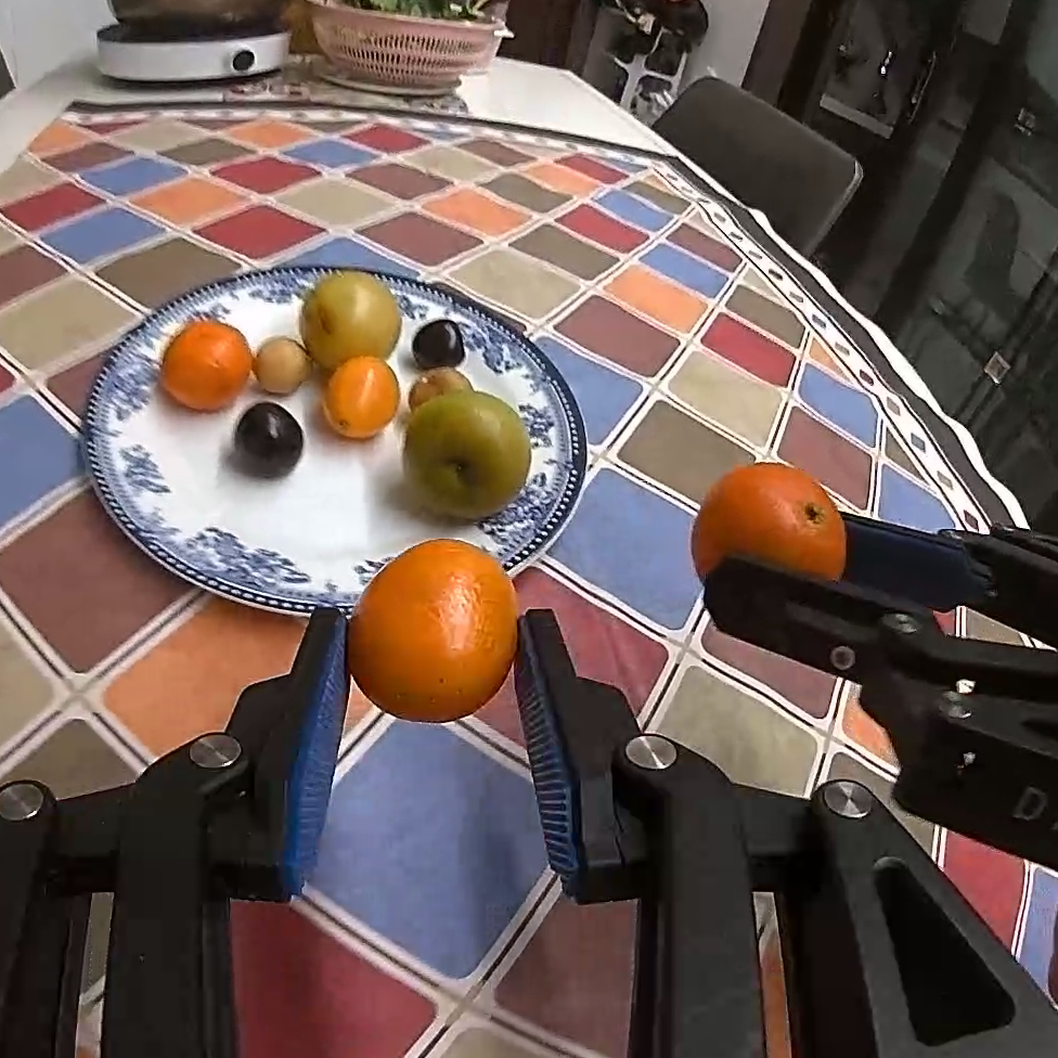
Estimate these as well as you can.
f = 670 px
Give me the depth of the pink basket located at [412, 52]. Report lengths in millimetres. 652 millimetres
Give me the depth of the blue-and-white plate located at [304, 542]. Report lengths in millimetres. 239 millimetres
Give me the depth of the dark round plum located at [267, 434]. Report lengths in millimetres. 250 millimetres
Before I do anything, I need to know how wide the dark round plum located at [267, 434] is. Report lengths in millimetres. 28 millimetres
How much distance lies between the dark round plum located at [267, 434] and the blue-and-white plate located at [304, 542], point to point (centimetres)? 4.4 centimetres
